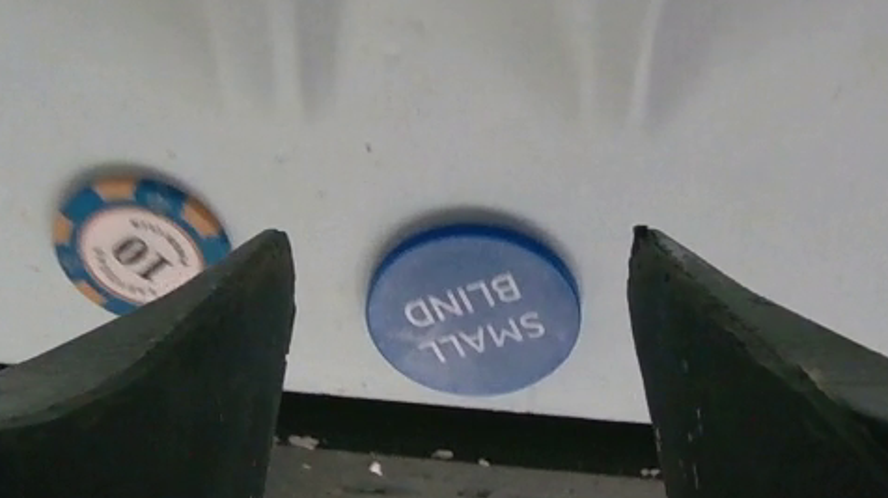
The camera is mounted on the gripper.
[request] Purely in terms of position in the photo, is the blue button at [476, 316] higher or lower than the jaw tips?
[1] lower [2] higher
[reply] 1
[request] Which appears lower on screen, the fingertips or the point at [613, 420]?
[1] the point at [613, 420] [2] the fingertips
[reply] 1
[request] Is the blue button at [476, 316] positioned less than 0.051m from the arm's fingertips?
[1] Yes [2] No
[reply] 1
